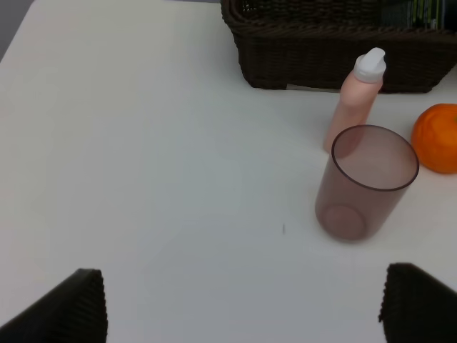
**Question:** Current distance from fingertips to the pink bottle? Round it.
**Answer:** 32cm

**Question:** Break down the path from the hand to the dark basket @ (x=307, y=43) into its three gripper-frame parts. Round it.
**Answer:** 8cm to the right, then 2cm up, then 37cm forward

**Question:** how far do I still have to push forward to be even with the cup
Round it.
**Answer:** 25cm

